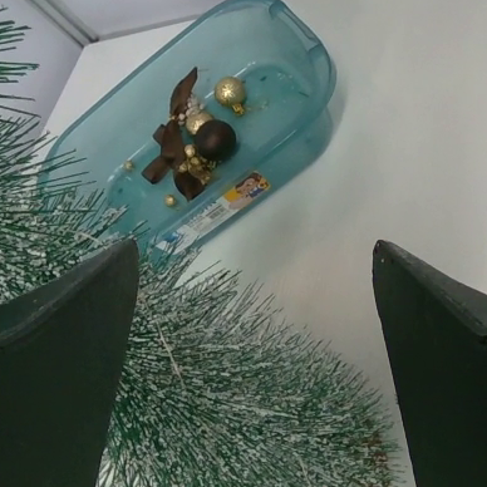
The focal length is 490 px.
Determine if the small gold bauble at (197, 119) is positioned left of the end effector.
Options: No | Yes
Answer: Yes
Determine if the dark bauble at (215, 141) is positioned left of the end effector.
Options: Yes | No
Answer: Yes
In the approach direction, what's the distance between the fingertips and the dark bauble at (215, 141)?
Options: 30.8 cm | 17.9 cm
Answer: 30.8 cm
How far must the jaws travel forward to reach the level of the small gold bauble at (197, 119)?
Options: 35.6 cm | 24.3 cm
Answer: 35.6 cm
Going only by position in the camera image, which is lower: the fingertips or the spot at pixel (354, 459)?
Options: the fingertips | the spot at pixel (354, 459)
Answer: the spot at pixel (354, 459)
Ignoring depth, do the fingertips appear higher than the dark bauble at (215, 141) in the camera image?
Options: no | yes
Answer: no
